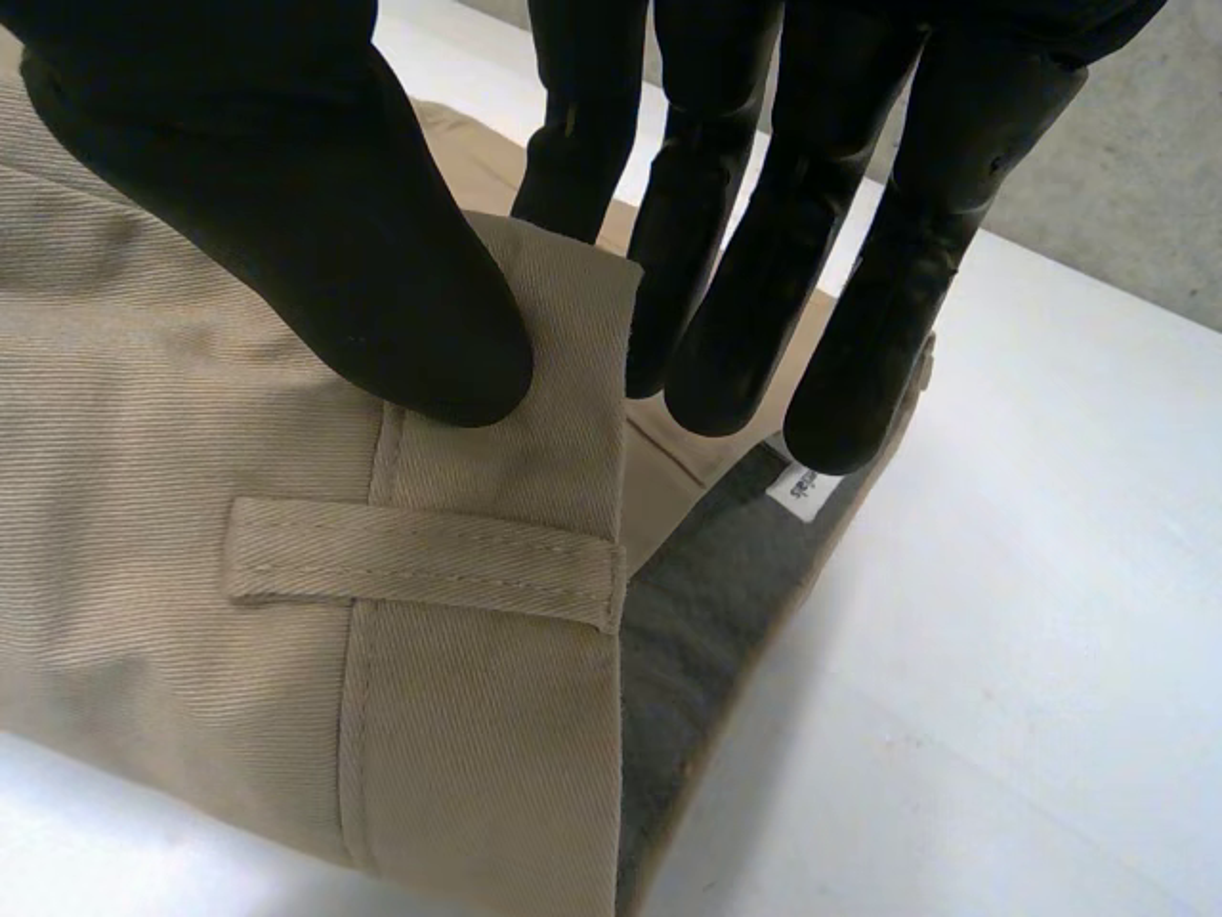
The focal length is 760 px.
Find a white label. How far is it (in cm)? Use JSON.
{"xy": [799, 488], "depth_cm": 25.3}
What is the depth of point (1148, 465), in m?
0.341
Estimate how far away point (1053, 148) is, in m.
0.567
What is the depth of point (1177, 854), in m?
0.184
